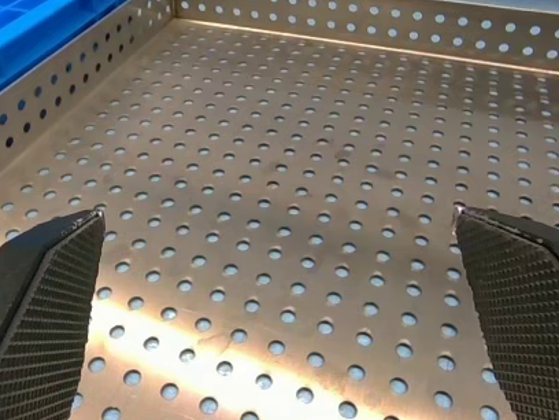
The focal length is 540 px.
how far is the spot at pixel (255, 250) from the spot at pixel (60, 187) in real life
I need it in mm.
Answer:
120 mm
which one closer to camera, the spot at pixel (162, 99) or the spot at pixel (476, 265)?
Answer:
The spot at pixel (476, 265)
the spot at pixel (255, 250) further than 110 mm from cam
Answer:
Yes
How much farther from the camera is the spot at pixel (60, 187) than the spot at pixel (507, 291) (mm)?
Answer:
206 mm
Give the 3D distance separating the spot at pixel (476, 265) and the spot at pixel (526, 40). I need it in mm.
Answer:
361 mm
In terms of distance from the camera, does the spot at pixel (526, 40) exceed the spot at pixel (117, 389)?
Answer:
Yes
distance from the spot at pixel (117, 389) to the spot at pixel (162, 99) (mm)?
Answer:
218 mm
